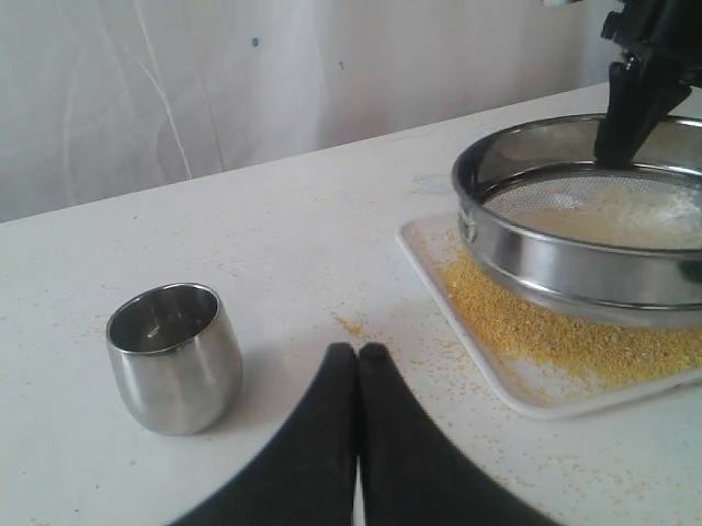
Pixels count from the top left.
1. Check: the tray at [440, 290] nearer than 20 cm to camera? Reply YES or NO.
NO
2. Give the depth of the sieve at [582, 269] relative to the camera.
29.1 cm
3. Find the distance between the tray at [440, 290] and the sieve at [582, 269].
16.0 cm
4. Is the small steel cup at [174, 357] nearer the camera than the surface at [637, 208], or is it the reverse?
The small steel cup at [174, 357]
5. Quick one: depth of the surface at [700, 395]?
33.3 cm
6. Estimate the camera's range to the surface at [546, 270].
30.7 cm
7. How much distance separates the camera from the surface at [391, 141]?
76.3 cm
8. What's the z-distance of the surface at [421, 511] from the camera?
6.1 cm
